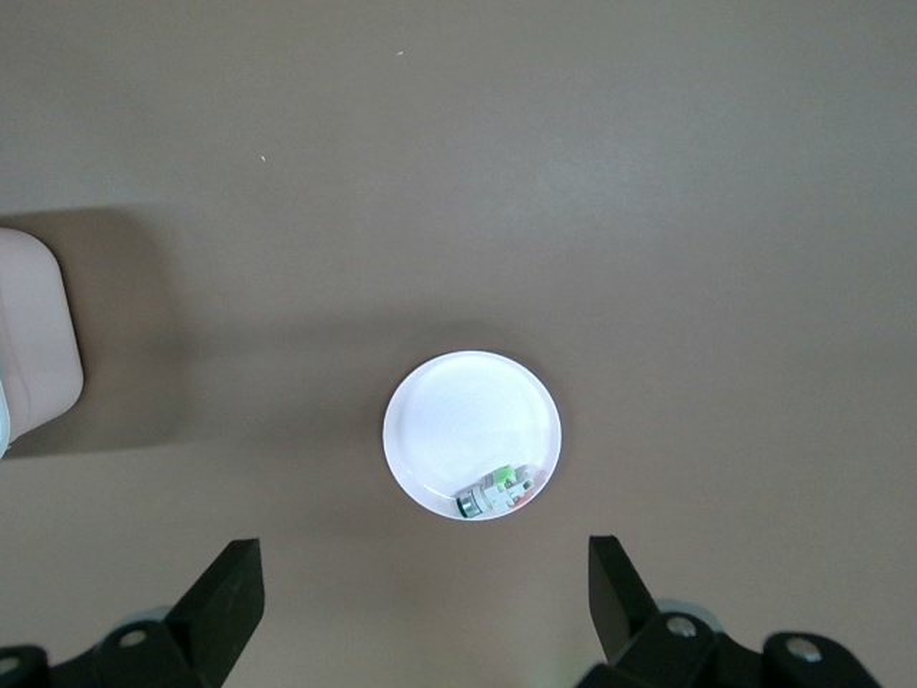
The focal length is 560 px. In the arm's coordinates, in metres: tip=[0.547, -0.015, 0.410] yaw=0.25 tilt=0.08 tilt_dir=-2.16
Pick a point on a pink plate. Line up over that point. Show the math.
Pink plate: at (473, 433)
Where the gripper would land: (471, 335)
Offset right in the image ≈ 0.001 m
Offset up in the image ≈ -0.105 m
Image right, in the arm's axes = (cos(yaw), sin(yaw)) = (cos(0.25), sin(0.25)) = (0.969, 0.247)
Image up, in the arm's axes = (-sin(yaw), cos(yaw)) = (-0.247, 0.969)
Move = offset right × image right + offset up × image up = 0.001 × (0.969, 0.247) + (-0.105) × (-0.247, 0.969) = (0.027, -0.101) m
Goal = tip + move = (0.547, -0.015) + (0.027, -0.101) = (0.574, -0.116) m
Length of the move = √(0.027² + (-0.101)²) = 0.105 m
Lined up before the move (within 0.02 m)? 0.105 ≥ 0.02, so no
